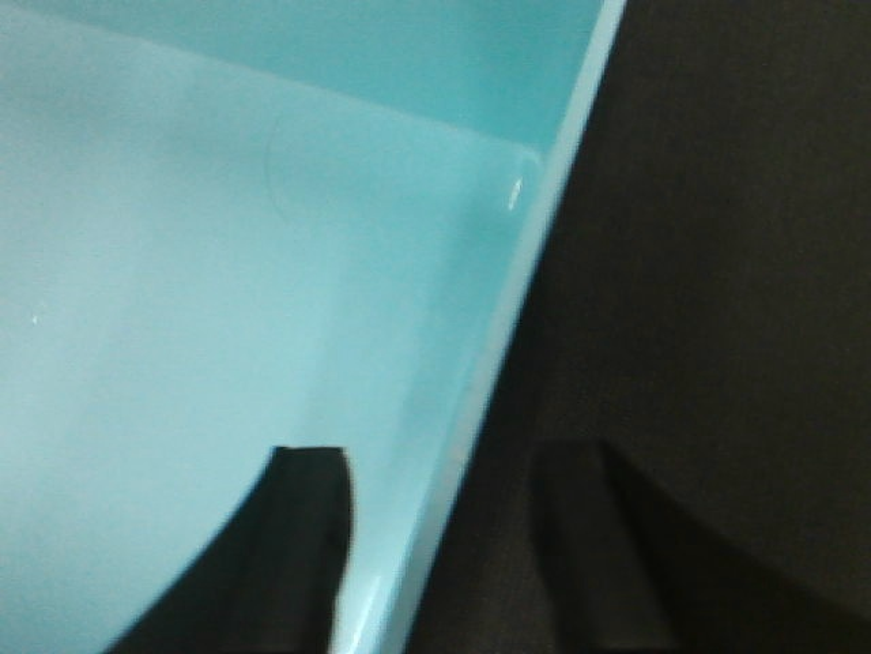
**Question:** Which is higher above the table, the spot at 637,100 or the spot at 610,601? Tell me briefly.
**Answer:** It's the spot at 610,601.

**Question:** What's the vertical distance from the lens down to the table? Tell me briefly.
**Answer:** It's 22.7 cm up.

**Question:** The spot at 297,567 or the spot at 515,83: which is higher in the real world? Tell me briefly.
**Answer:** The spot at 297,567 is higher.

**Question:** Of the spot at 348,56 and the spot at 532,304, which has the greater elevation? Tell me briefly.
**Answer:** The spot at 348,56 is higher.

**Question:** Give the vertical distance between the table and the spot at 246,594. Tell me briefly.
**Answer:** It's 15.3 cm up.

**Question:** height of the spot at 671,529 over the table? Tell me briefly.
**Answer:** Its height is 14.0 cm.

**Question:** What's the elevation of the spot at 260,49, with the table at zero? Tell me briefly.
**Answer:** It's 2.4 cm up.

